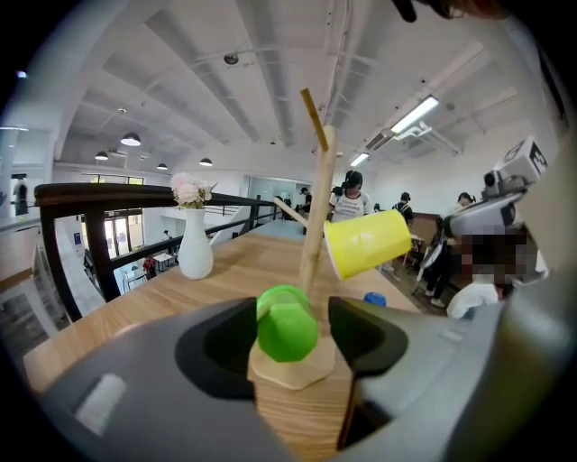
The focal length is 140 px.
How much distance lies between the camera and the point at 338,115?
9.158ft

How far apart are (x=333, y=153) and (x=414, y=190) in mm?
4585

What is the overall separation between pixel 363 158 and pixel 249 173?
4531 millimetres

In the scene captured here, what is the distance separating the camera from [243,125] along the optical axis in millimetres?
3989

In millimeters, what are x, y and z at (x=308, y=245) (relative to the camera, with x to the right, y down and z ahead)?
(21, 20, 165)

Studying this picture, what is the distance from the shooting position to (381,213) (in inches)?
4.93

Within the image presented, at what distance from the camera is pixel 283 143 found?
4.976m

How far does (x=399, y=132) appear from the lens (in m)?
1.915

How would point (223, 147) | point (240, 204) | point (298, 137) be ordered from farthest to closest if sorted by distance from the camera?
point (223, 147) → point (298, 137) → point (240, 204)

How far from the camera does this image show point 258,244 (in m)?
0.756

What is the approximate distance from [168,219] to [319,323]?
983.8 cm

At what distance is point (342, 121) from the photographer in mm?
2963

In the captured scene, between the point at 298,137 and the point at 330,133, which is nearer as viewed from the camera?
the point at 330,133

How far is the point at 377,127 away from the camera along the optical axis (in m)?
2.704

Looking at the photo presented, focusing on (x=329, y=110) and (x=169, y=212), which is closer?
(x=329, y=110)

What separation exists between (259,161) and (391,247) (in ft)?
20.754

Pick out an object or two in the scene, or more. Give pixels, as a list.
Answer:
- green cup (287,322)

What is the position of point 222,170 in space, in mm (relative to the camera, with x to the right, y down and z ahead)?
(-3204, -2709, 5567)
